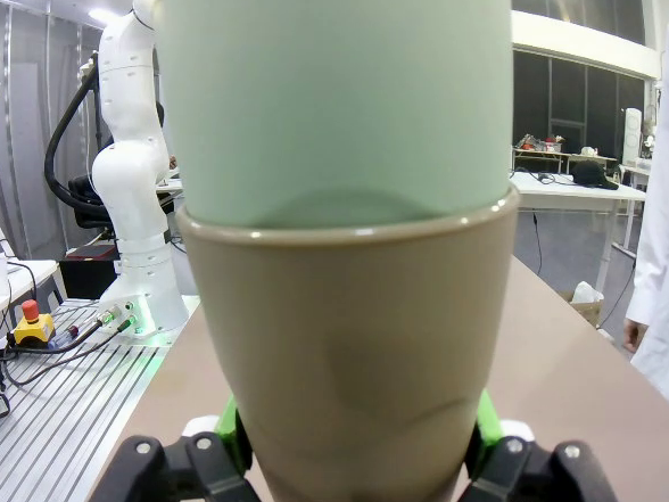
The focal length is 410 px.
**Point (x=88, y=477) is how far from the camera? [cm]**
about 42.6 centimetres

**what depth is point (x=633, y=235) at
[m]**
about 4.031 metres

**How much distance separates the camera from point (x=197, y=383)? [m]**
about 0.437 metres

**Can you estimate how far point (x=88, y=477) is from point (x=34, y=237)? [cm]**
about 405.6 centimetres

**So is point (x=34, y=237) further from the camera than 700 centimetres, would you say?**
no

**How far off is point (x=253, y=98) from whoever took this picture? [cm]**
about 5.4 centimetres

